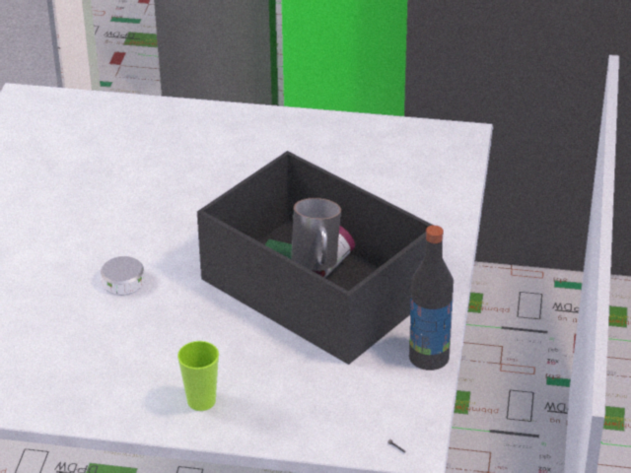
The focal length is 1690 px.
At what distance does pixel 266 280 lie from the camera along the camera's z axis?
10.425ft

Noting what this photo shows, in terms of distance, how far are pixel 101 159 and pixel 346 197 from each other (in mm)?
629

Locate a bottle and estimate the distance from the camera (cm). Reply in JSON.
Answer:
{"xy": [431, 306], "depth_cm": 302.2}

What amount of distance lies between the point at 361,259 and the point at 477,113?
1058 mm

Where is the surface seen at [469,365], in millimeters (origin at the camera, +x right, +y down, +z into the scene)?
(392, 327, 4297)

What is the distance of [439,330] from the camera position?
120.49 inches

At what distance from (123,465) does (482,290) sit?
3.626 feet

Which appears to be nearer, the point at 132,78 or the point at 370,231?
the point at 370,231

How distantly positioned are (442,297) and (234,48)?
6.838 ft

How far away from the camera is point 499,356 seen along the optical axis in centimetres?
432.2

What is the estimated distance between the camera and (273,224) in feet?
11.258

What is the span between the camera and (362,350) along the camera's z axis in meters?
3.150

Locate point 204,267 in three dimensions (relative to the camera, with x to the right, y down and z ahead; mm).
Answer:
(-217, 61, 3299)

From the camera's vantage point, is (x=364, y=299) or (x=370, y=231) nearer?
(x=364, y=299)

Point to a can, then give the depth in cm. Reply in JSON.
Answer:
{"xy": [122, 275], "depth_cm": 328.6}

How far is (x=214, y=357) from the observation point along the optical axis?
301.7 centimetres

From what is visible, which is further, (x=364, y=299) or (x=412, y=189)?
(x=412, y=189)

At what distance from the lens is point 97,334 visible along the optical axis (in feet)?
10.515

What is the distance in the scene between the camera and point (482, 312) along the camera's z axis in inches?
175.32
